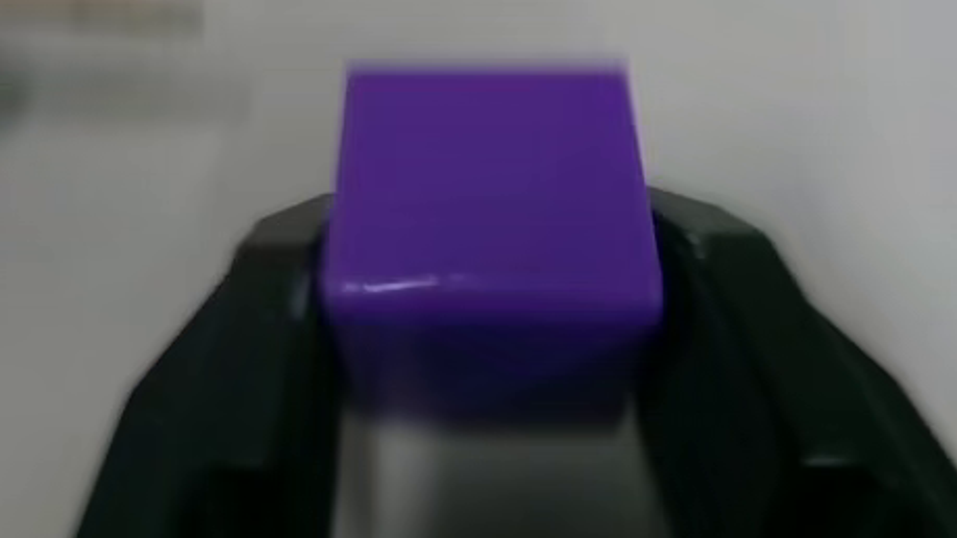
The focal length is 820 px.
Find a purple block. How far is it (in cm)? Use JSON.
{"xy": [495, 209], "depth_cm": 7.6}
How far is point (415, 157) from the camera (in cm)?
8.0
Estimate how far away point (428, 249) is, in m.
0.074
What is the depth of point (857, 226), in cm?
9.4
